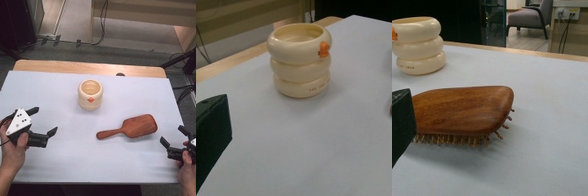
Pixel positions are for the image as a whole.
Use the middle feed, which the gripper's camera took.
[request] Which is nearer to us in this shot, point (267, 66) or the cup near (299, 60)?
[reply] the cup near (299, 60)
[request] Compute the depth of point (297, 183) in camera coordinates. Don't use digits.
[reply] two hundred seven millimetres
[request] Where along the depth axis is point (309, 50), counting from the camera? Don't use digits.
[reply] two hundred fifty-seven millimetres
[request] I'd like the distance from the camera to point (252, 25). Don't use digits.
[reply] one thousand five hundred ninety-eight millimetres
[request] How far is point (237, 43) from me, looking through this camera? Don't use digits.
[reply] two thousand two hundred twenty-six millimetres
